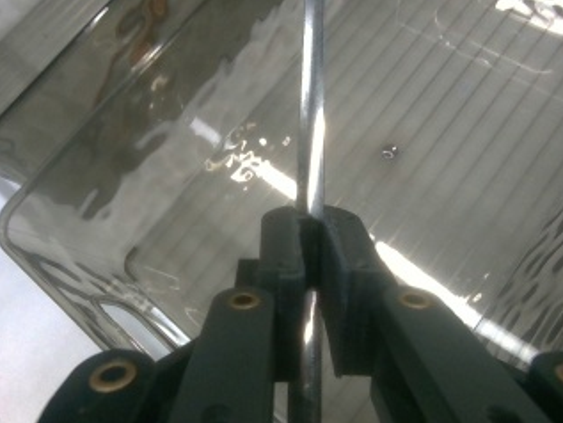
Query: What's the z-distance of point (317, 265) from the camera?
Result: 3.5 inches
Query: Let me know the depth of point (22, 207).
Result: 5.0 inches
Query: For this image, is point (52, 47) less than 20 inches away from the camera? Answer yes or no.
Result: yes
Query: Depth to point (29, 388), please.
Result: 7.2 inches
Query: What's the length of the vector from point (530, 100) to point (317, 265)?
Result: 6.6 inches
